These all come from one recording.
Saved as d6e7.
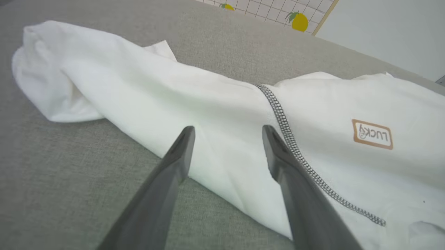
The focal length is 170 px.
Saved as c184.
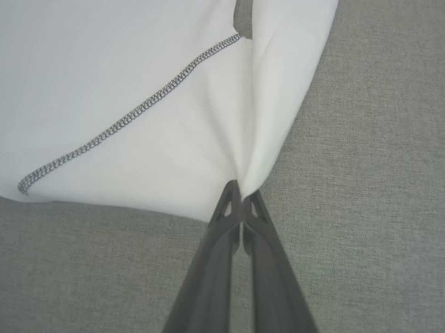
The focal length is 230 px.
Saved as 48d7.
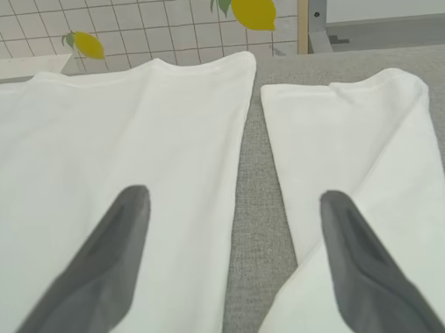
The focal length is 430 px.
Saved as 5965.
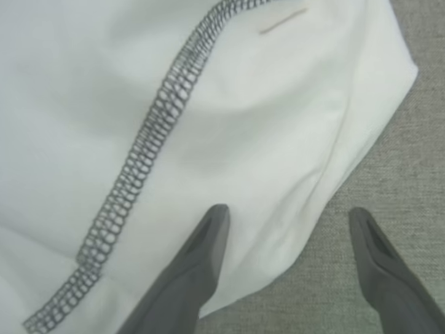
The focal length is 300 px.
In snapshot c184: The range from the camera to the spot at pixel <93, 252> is 15.6 cm.
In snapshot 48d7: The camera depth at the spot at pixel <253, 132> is 26.0 cm.
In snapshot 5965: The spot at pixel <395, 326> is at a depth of 6.2 cm.
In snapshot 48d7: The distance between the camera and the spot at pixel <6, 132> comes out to 28.3 cm.
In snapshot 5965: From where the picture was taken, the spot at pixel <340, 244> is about 11.0 cm away.
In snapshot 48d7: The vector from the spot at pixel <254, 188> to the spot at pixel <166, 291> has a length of 6.9 cm.
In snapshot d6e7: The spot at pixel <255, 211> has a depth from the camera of 12.7 cm.
